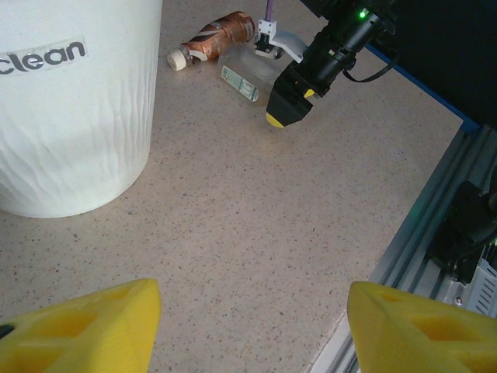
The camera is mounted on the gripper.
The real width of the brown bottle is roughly 5.1 cm.
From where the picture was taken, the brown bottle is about 51.0 cm away.
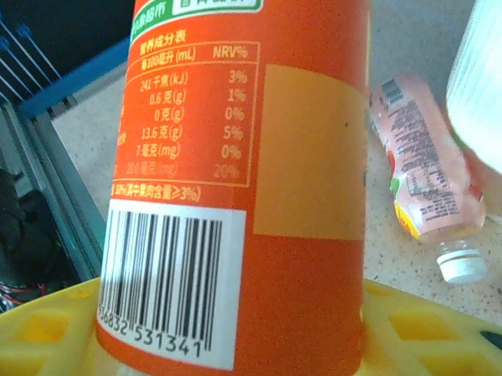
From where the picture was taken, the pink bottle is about 29.5 cm away.
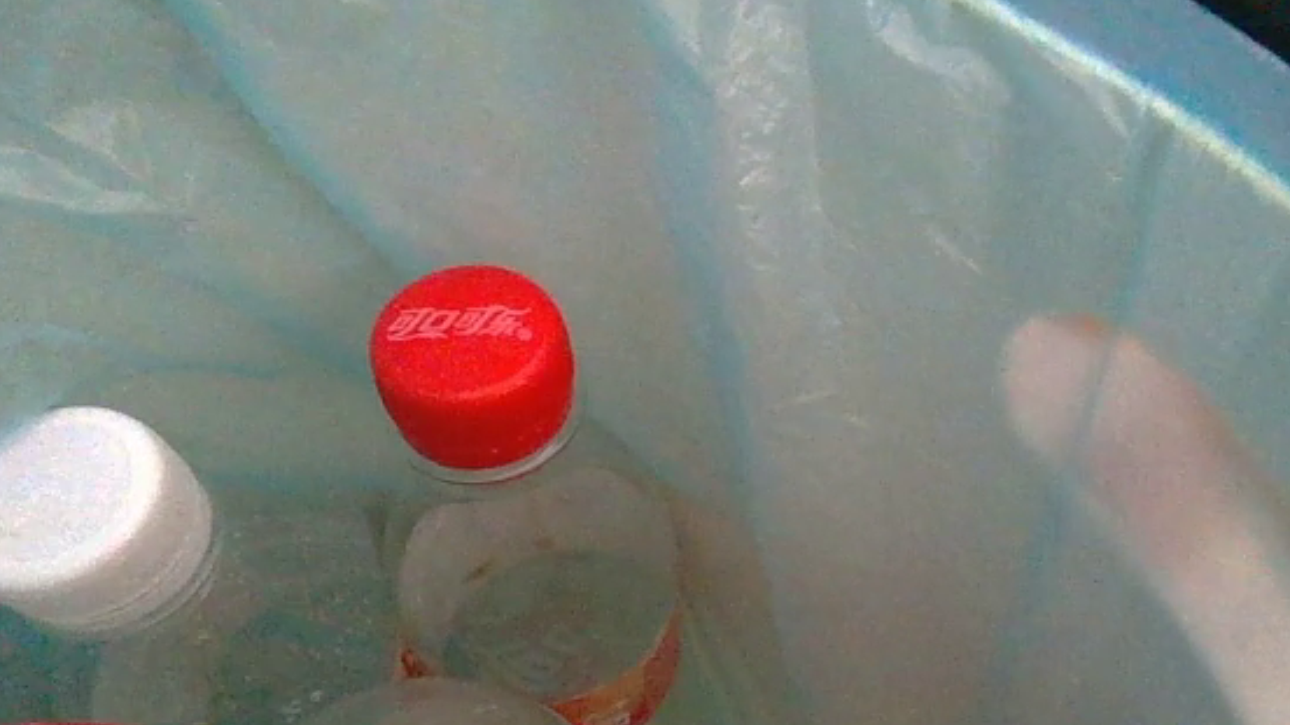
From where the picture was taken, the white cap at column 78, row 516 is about 13.2 cm away.
